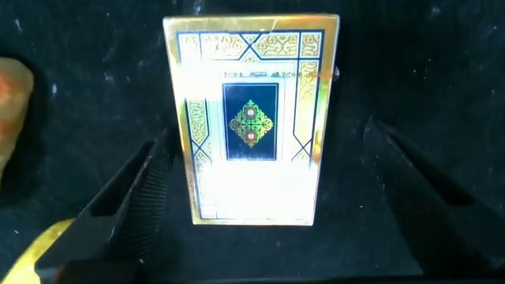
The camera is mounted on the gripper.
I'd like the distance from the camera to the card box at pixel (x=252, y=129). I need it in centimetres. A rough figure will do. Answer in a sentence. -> From the lens, the card box at pixel (x=252, y=129) is about 11 centimetres away.
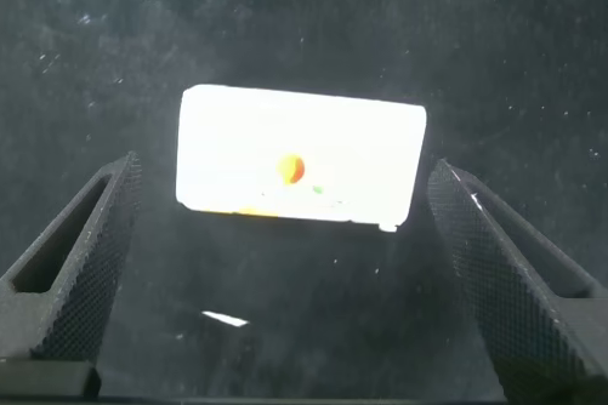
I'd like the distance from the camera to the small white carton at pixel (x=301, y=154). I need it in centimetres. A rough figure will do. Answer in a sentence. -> From the lens, the small white carton at pixel (x=301, y=154) is about 13 centimetres away.
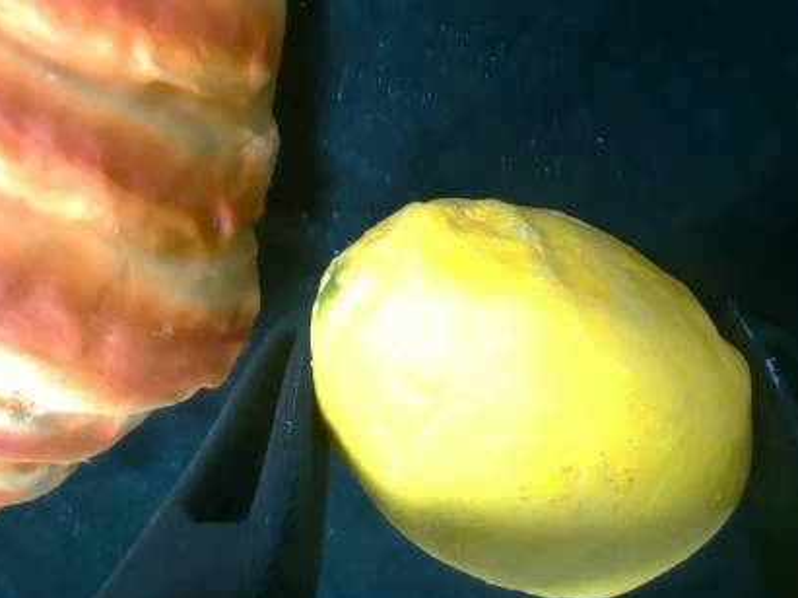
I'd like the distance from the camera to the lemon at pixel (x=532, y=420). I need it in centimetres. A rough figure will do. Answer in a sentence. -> From the lens, the lemon at pixel (x=532, y=420) is about 9 centimetres away.
